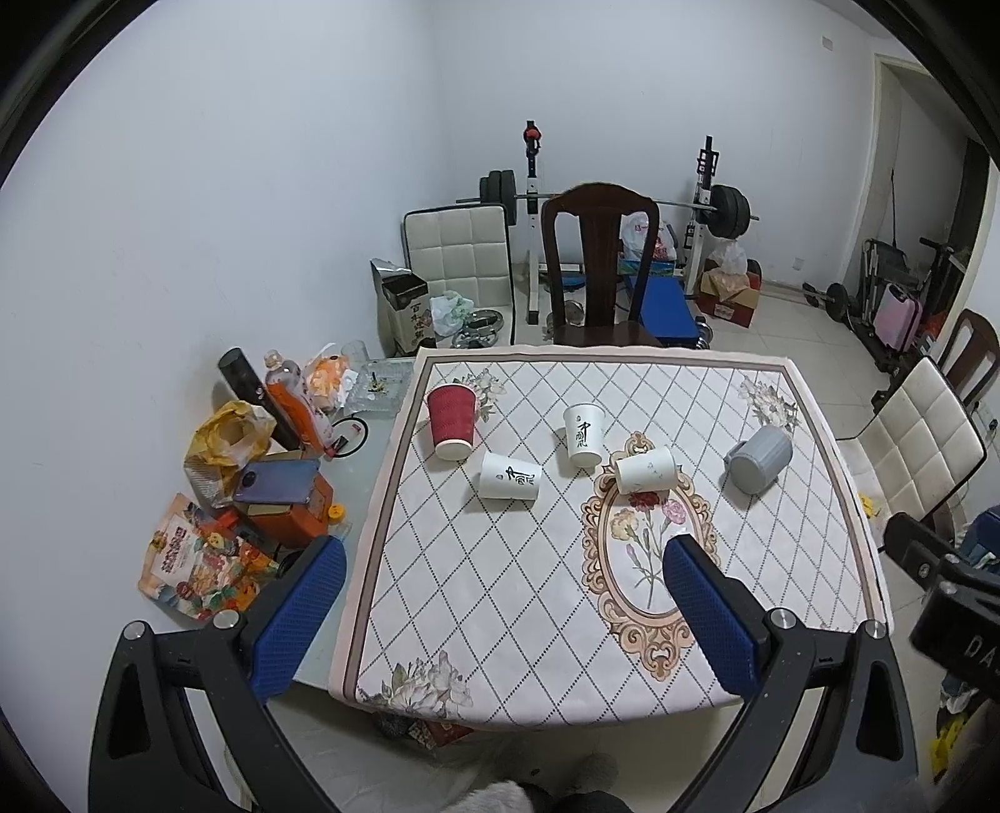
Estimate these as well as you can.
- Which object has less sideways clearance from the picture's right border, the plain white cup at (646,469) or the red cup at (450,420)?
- The plain white cup.
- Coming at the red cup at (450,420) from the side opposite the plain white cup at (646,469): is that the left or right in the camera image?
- Left.
